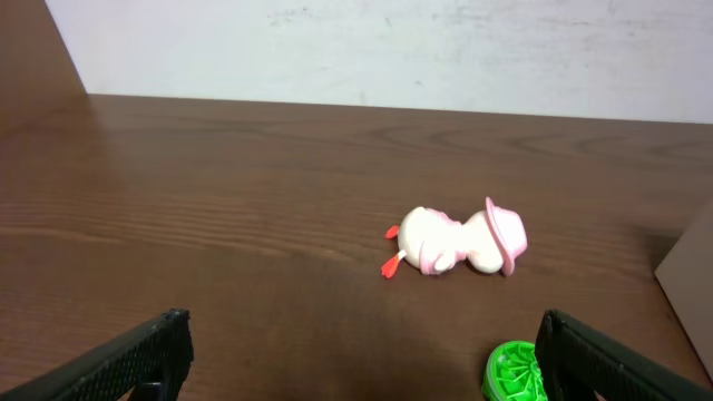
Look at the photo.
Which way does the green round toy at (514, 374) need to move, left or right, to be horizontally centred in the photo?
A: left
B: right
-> A
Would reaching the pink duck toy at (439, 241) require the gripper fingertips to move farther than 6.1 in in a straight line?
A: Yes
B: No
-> A
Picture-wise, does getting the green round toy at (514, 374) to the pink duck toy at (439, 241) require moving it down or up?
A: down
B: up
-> B
